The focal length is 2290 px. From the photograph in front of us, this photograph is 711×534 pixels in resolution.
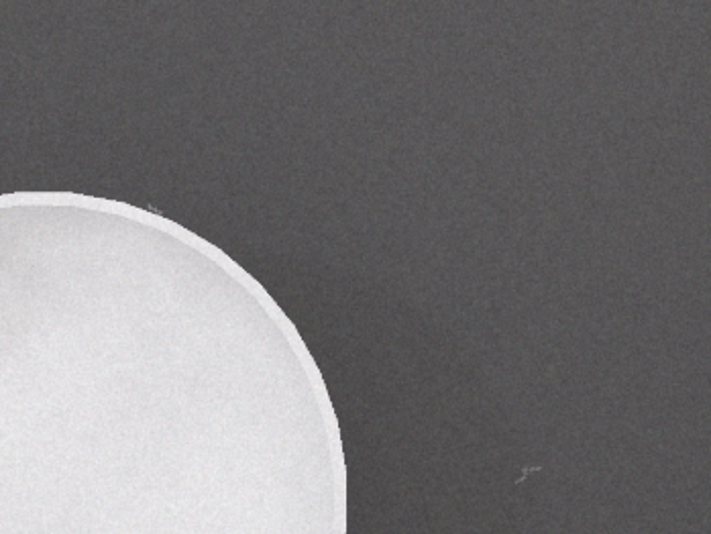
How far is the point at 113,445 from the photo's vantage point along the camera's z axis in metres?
0.57

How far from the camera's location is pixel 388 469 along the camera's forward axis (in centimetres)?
57.7

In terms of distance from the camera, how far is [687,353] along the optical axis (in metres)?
0.57

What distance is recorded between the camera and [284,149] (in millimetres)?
576

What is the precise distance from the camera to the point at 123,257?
55.9cm

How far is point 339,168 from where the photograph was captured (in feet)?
1.89
